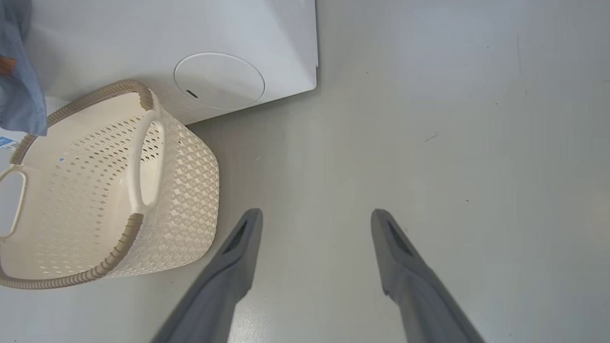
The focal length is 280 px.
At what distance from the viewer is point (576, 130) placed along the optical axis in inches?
10.15

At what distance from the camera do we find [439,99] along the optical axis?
0.316 meters

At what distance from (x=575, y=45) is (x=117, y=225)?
2.167 feet

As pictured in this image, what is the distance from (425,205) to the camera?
288mm

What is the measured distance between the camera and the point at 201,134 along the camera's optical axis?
0.437 m

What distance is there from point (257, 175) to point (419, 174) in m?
0.201

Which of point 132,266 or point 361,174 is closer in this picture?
point 132,266

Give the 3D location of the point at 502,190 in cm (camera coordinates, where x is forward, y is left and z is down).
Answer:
(26.7, -19.4, 1.8)

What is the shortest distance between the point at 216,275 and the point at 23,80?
1.094ft

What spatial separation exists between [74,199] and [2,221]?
90 millimetres

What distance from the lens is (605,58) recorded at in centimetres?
26.5

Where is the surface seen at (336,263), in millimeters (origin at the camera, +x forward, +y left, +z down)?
(303, -35, 101)

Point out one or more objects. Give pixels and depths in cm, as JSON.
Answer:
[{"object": "washing machine", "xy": [174, 17], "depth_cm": 24.9}]

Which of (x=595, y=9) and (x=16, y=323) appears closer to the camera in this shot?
(x=595, y=9)

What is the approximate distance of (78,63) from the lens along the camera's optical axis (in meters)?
0.295

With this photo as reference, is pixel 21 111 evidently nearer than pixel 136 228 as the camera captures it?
No

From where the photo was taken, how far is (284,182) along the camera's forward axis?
357 mm

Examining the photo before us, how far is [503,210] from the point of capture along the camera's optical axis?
0.263m
